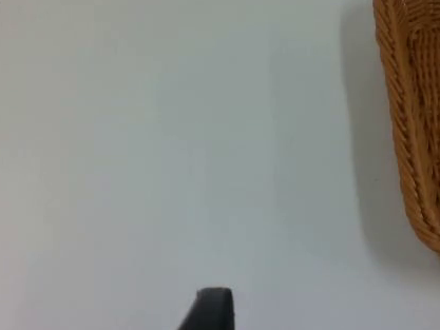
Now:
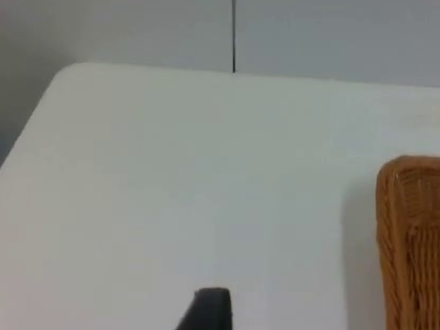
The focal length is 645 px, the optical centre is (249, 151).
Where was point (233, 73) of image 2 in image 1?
out of view
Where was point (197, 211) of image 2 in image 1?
[190, 41]
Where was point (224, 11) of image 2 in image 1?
out of view
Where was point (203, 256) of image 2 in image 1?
[200, 82]
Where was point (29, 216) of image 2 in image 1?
[18, 62]
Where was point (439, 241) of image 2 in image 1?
out of view
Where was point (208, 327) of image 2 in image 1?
on the gripper
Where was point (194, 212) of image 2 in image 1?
[187, 43]
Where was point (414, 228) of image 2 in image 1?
[415, 32]
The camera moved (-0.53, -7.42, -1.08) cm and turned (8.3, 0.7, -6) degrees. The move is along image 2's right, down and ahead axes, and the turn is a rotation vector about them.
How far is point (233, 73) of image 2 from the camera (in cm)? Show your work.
Match in image 1: out of view, so can't triangulate
Depth ≈ 77.6 cm
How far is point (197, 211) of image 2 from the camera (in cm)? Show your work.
Match in image 1: (190, 41)
Lens distortion: small
Corrected for the turn = (190, 41) rotated by (-8.3, -0.7, 6) degrees = (190, 129)
Shift in y = 129 − 211 = -82 px
Pixels from centre = 129 − 151 = -22 px
Depth = (focal length × move down − pixels from centre × move ahead) ÷ shift = (645 × (-7.42) − (-22) × (-1.08)) ÷ (-82) = (-4785.9 − 23.76) ÷ (-82) = -4809.66 ÷ (-82) = 58.7 cm
